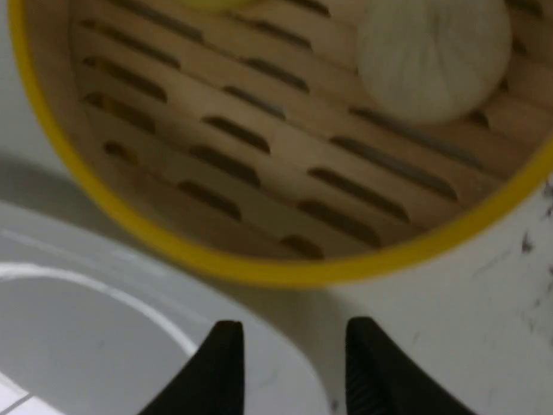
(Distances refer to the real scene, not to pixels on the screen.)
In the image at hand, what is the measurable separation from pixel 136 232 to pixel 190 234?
2.2cm

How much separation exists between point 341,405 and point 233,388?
15.5cm

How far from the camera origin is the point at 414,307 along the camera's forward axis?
0.23 meters

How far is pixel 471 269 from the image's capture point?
0.761ft

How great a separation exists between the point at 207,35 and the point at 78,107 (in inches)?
2.55

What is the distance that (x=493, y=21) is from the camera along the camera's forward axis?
0.21 meters

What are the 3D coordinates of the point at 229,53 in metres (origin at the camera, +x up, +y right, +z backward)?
(0.066, -0.020, -0.235)

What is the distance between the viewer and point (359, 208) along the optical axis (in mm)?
214

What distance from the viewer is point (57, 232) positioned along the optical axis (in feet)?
0.87

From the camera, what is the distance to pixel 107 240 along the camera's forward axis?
0.26m

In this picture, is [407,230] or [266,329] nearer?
[407,230]

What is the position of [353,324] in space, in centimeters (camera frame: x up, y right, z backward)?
(-2.4, 1.6, -11.2)

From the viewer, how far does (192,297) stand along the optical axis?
24.0cm

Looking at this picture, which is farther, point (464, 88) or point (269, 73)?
point (269, 73)

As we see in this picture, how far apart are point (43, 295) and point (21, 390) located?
0.157ft

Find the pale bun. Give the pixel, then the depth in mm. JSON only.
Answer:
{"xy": [432, 61], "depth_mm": 213}

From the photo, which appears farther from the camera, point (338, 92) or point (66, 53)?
point (66, 53)

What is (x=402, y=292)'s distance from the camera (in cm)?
23.7
